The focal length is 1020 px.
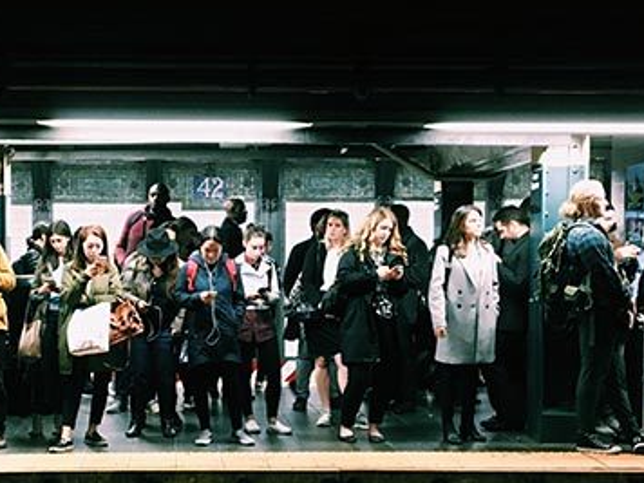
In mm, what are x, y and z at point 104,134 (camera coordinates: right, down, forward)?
(-1739, -851, 8189)

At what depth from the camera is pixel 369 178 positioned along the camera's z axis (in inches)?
540

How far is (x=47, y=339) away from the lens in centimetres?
829

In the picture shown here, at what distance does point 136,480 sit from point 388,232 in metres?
2.71

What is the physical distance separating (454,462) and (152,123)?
3.45m

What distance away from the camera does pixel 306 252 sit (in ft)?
31.1

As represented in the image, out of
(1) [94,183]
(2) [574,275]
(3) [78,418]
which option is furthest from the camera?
(1) [94,183]

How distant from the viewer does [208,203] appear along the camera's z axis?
13.7m

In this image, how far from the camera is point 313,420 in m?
9.14

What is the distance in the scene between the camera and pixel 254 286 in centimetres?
858

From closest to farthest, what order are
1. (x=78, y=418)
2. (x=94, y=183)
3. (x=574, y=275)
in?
(x=574, y=275)
(x=78, y=418)
(x=94, y=183)

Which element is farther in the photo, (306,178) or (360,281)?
(306,178)

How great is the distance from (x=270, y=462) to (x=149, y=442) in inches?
55.8

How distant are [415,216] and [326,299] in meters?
6.12

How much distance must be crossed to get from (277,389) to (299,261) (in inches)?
63.3

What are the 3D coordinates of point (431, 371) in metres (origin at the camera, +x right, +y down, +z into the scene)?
(1.13, 1.35, 10.48)

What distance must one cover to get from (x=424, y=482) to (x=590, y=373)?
5.78ft

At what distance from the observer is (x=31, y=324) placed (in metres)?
8.25

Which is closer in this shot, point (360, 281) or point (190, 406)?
point (360, 281)

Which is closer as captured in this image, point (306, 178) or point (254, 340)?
point (254, 340)

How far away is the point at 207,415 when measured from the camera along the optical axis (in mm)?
7963

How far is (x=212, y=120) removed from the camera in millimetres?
7908

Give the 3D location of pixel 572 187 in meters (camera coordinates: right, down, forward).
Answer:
(2.02, -0.44, 8.20)
